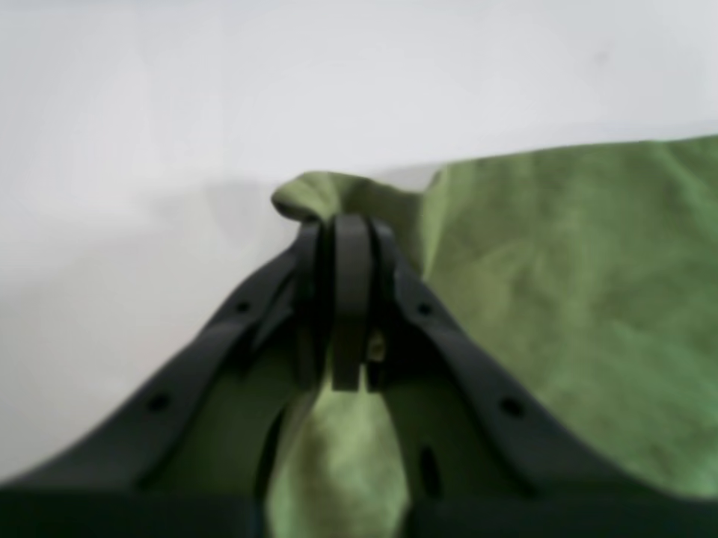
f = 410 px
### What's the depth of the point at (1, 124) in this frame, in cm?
About 14.4 cm from the camera.

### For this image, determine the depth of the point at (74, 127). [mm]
Around 146 mm.

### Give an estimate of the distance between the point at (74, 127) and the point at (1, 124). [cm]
About 2.8 cm.

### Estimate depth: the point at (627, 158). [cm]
It's about 16.3 cm away.

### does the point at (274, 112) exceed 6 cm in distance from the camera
Yep

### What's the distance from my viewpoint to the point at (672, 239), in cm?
Roughly 16.1 cm.

